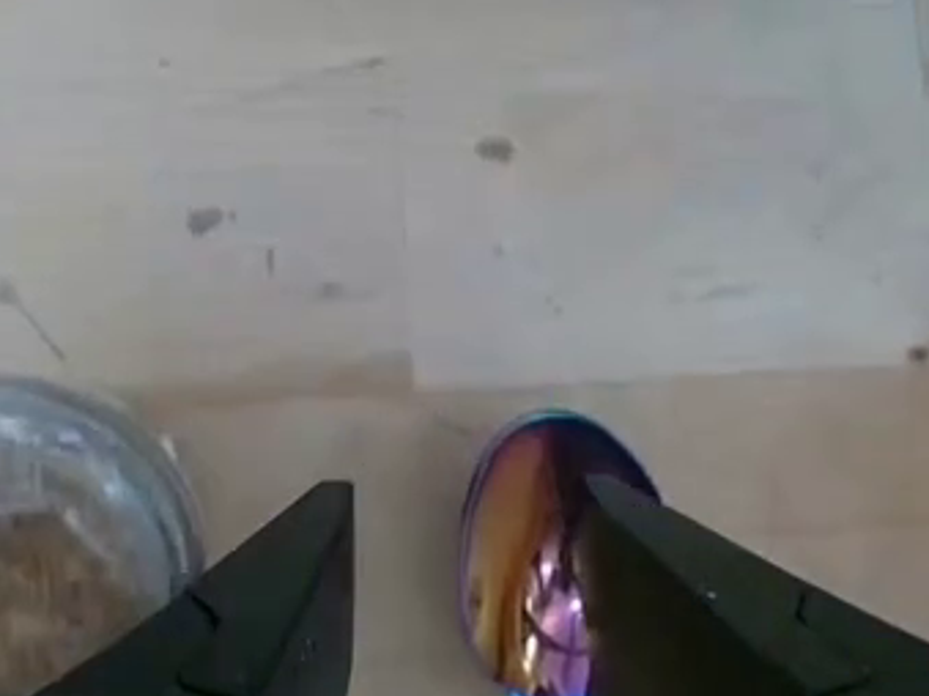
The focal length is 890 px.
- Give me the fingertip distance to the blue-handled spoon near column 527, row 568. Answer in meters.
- Around 0.015 meters to the blue-handled spoon near column 527, row 568.
